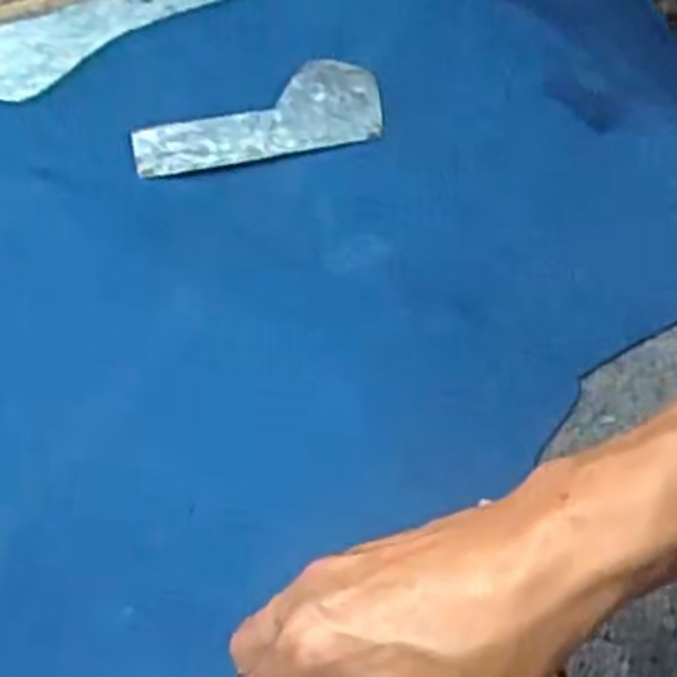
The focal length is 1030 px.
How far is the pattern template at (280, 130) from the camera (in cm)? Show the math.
Edge pixels: (130, 141), (380, 95)
Actual span ~ 13.6 cm
Apparent span = sqrt((380 - 130)**2 + (141 - 95)**2) = 254 px
Distance from the camera = focal length * actual span / apparent span = 1030 * 13.6 / 254 = 55.1 cm
